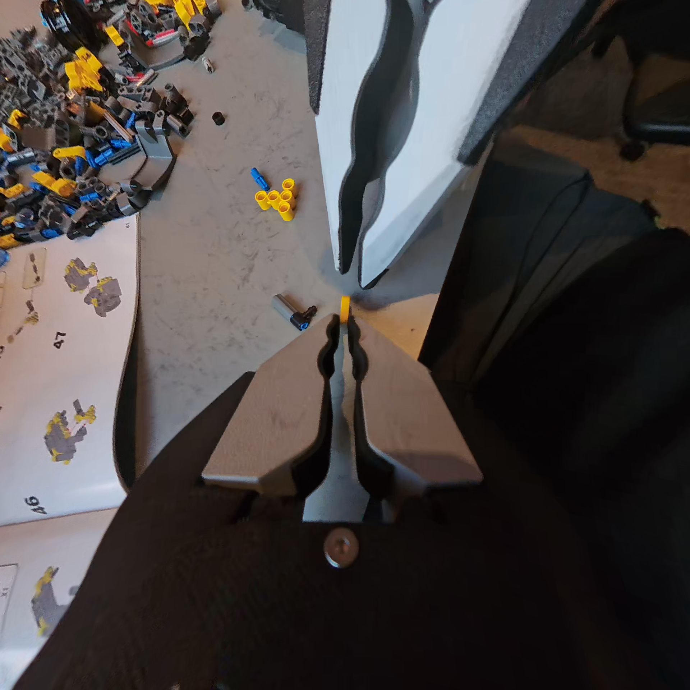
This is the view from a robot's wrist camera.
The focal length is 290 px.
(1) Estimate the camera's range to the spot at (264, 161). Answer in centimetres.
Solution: Estimated at 19.0 cm.
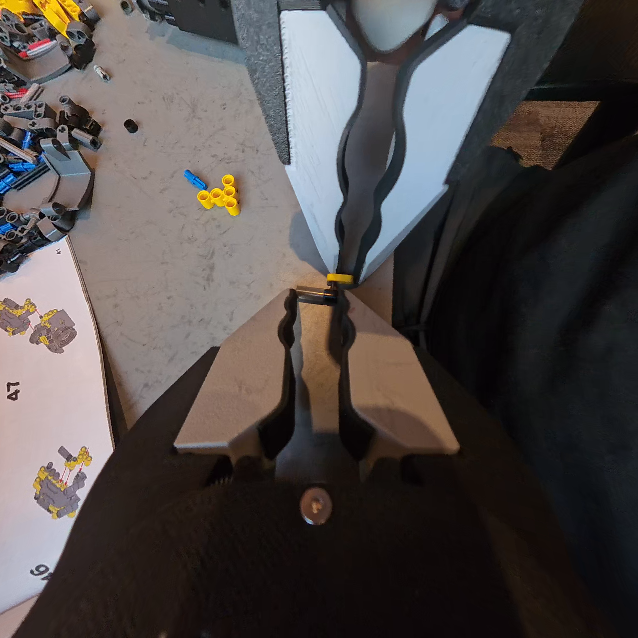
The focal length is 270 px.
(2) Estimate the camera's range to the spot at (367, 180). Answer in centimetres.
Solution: Estimated at 16.9 cm.
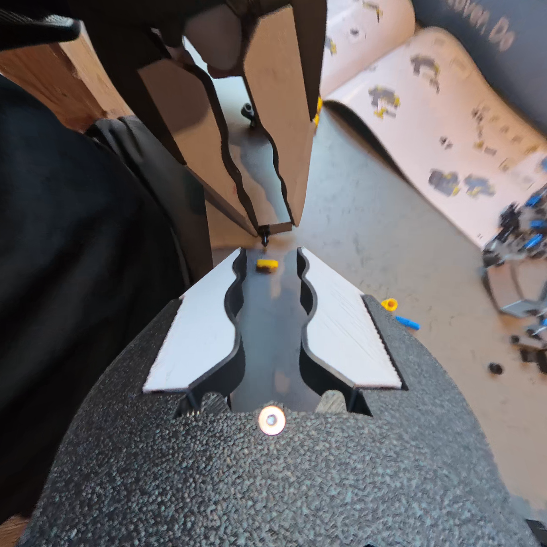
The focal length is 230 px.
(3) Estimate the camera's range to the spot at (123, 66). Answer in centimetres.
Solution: Estimated at 9.7 cm.
